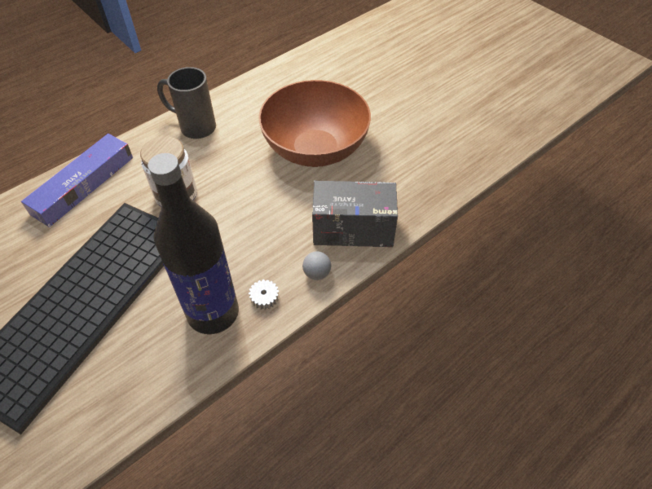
### Which is closer to the camera if you compare the mug at pixel (190, 102) and the ball at pixel (316, 266)?
the ball

### Is the bottle at pixel (192, 252) nearer to the camera than the box at pixel (77, 180), or the other way round?
the bottle

### Estimate depth: the point at (599, 461). Measure in centimeters.
150.7 cm

### Checking: how far is the point at (82, 323) from my camera right now (centimeters)?
78.1 cm

### For this photo, is the point at (125, 303) or the point at (223, 47) closer to the camera?
the point at (125, 303)

### Quick one: depth of the point at (63, 151) (centimeters)?
222.7 cm

